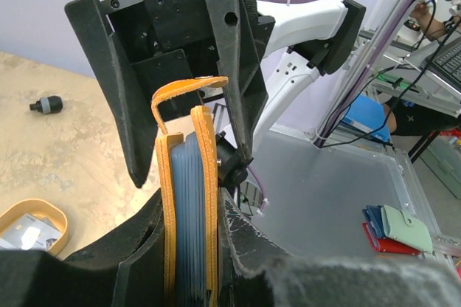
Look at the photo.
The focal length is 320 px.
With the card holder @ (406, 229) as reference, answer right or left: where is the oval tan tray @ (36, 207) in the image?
Left.
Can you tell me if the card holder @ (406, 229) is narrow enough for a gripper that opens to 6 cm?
Nope.
